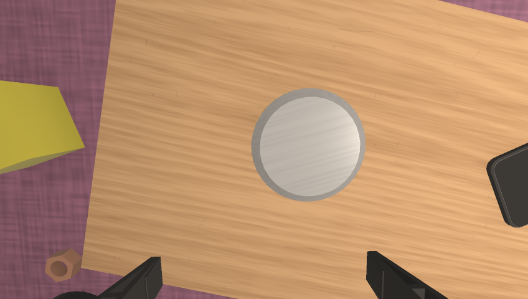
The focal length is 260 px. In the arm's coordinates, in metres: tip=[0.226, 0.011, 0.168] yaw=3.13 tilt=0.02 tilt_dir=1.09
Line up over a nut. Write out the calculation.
Nut: pixel (59, 269)
Going straight down, the gripper lands at: (263, 183)
Gap right in the picture ≈ -0.209 m
Gap up in the picture ≈ -0.082 m
Picture right, in the arm's axes = (cos(yaw), sin(yaw)) = (cos(3.13), sin(3.13)) = (-1.000, 0.012)
Picture up, in the arm's axes = (-sin(yaw), cos(yaw)) = (-0.012, -1.000)
Move = gap right × picture right + gap up × picture up = -0.209 × (-1.000, 0.012) + (-0.082) × (-0.012, -1.000) = (0.210, 0.079) m
Goal = tip + move = (0.226, 0.011) + (0.210, 0.079) = (0.436, 0.090) m
Distance to move = √(0.210² + 0.079²) = 0.224 m
Already lined up (within 0.02 m)? 0.224 ≥ 0.02, so no
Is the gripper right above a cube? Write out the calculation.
Cube: pixel (33, 126)
Going straight down, the gripper lands at: (263, 183)
Gap right in the picture ≈ -0.180 m
Gap up in the picture ≈ 0.064 m
Picture right, in the arm's axes = (cos(yaw), sin(yaw)) = (cos(3.13), sin(3.13)) = (-1.000, 0.012)
Picture up, in the arm's axes = (-sin(yaw), cos(yaw)) = (-0.012, -1.000)
Move = gap right × picture right + gap up × picture up = -0.180 × (-1.000, 0.012) + 0.064 × (-0.012, -1.000) = (0.179, -0.066) m
Goal = tip + move = (0.226, 0.011) + (0.179, -0.066) = (0.405, -0.055) m
Distance to move = √(0.179² + (-0.066)²) = 0.191 m
Lined up (within 0.02 m)? 0.191 ≥ 0.02, so no
